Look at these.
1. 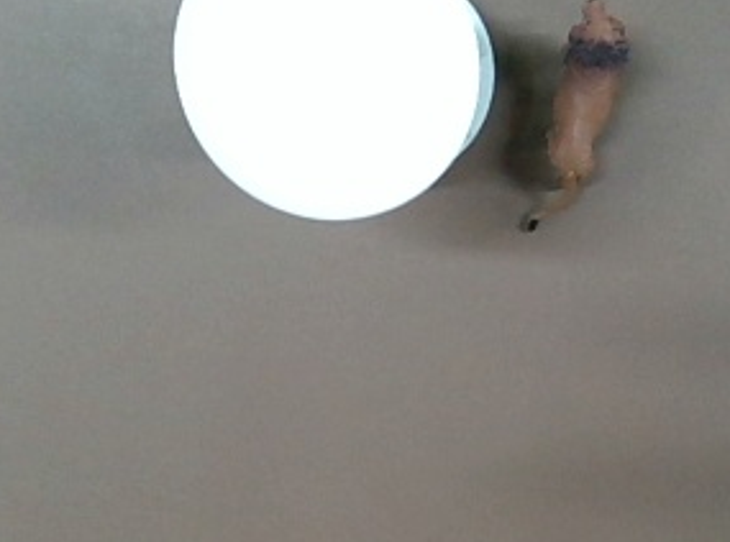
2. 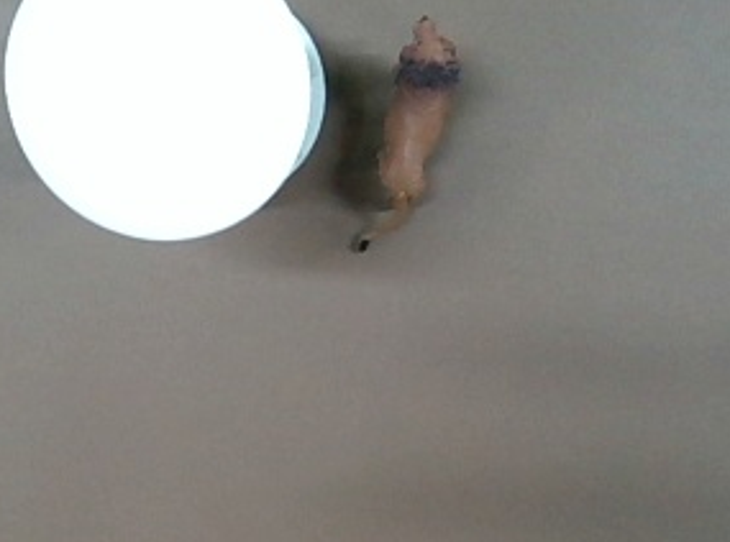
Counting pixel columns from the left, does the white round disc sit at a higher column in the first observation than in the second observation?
yes

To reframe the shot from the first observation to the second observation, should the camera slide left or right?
right

